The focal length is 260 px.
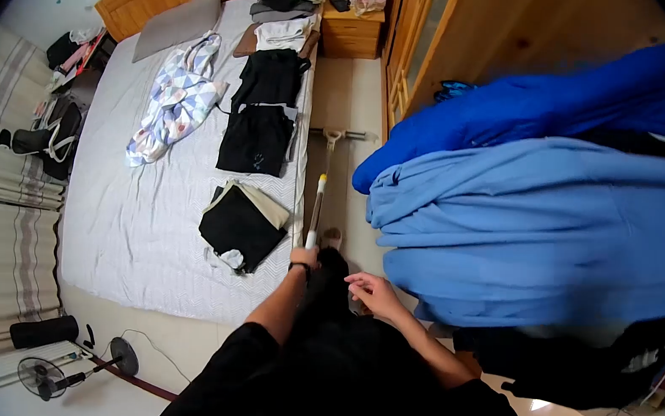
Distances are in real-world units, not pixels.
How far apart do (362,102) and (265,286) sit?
4.373 feet

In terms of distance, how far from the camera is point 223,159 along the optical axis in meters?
1.069

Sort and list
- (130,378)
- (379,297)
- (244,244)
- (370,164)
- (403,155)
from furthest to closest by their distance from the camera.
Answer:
(130,378) → (244,244) → (370,164) → (403,155) → (379,297)

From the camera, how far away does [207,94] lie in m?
1.112

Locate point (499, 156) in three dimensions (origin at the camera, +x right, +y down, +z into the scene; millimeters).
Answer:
(247, -83, 324)

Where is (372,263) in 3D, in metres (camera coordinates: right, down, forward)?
(0.214, 0.292, 1.353)

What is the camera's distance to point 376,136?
1.560 m

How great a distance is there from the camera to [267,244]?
39.13 inches

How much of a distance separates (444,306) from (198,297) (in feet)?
3.292

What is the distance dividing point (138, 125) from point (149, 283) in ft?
2.928

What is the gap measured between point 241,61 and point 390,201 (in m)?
1.128

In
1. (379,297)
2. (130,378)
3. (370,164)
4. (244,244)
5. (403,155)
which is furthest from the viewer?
(130,378)

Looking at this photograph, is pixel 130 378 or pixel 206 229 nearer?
pixel 206 229

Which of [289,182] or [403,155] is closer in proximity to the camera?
[403,155]

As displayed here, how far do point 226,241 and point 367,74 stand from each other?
5.020 feet

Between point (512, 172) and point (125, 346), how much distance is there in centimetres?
248.9

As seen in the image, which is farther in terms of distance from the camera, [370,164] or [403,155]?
[370,164]

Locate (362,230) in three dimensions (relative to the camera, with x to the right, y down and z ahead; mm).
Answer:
(167, 128, 1465)

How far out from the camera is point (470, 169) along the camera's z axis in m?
0.387

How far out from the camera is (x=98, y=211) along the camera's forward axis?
1085 mm

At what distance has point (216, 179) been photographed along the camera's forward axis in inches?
42.42

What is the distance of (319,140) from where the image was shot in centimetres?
147.2

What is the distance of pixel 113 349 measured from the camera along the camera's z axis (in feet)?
4.456
